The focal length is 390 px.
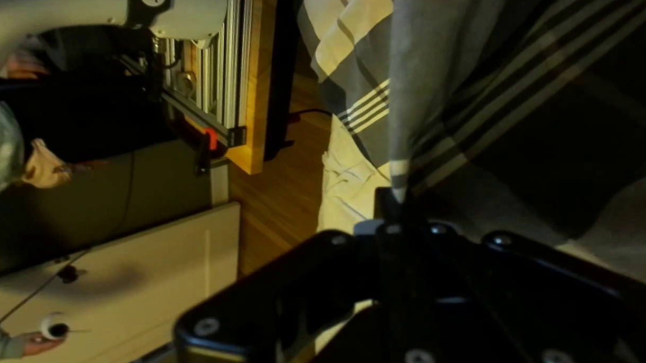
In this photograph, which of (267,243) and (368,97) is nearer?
(368,97)

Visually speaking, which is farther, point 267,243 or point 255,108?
point 267,243

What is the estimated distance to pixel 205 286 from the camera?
2.453 metres

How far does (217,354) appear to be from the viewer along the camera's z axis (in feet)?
0.266

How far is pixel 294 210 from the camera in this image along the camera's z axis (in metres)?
1.814

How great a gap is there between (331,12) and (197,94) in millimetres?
316

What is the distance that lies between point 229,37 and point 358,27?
0.228 metres

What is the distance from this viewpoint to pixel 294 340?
0.112 m

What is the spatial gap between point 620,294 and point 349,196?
55.7 cm

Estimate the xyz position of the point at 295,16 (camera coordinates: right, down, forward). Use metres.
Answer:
(-0.042, -0.253, 0.595)

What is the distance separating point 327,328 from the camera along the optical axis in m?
0.125

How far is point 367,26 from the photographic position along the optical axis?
0.473 metres

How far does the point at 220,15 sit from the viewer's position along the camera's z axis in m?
0.595

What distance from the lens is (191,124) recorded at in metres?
0.766

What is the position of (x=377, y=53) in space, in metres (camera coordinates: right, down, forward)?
(0.067, -0.159, 0.478)

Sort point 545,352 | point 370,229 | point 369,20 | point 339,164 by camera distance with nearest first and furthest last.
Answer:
point 545,352
point 370,229
point 369,20
point 339,164

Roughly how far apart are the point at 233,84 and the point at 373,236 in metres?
0.555
